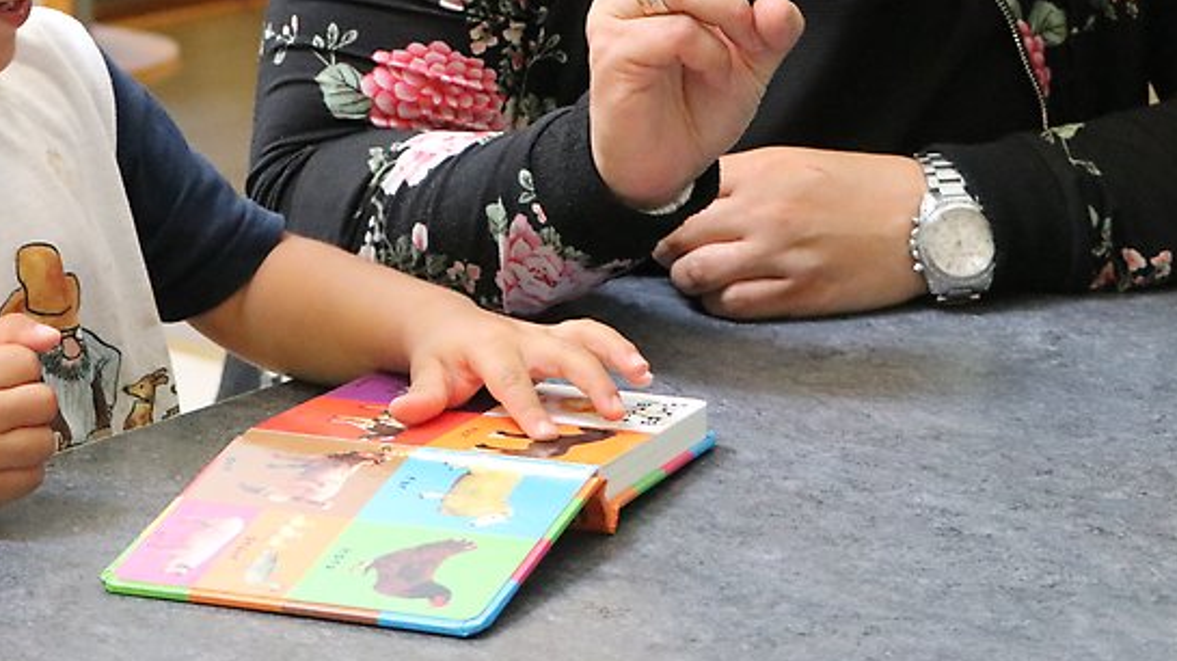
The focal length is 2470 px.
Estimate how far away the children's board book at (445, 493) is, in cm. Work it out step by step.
Endpoints: (104, 585), (714, 432)
Real size ≈ 26.7 cm
Apparent size = √((714 - 104)² + (585 - 432)²) = 629 px
Distance = focal length · real size / apparent size = 2470 · 26.7 / 629 = 104.8 cm
